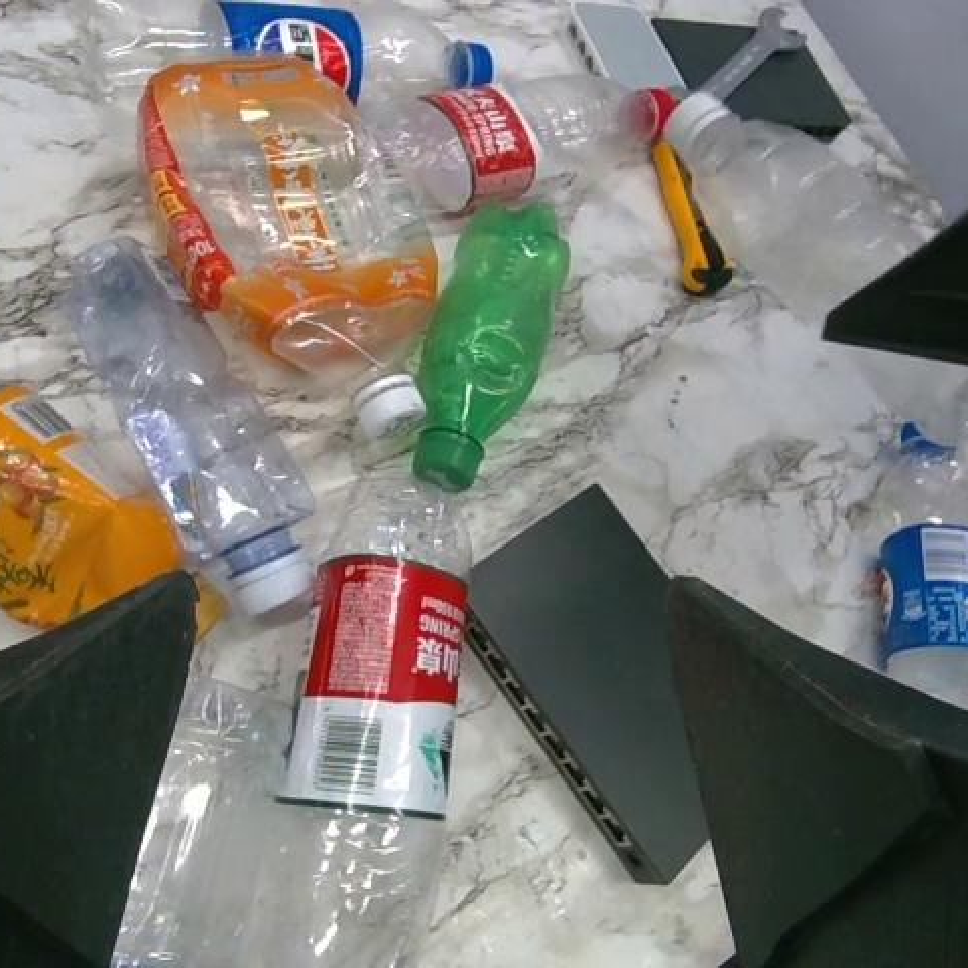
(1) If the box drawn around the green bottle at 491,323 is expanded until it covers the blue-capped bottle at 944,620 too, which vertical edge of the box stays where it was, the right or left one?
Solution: left
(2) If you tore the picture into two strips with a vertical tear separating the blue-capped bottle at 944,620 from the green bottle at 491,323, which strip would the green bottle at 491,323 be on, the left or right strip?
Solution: left
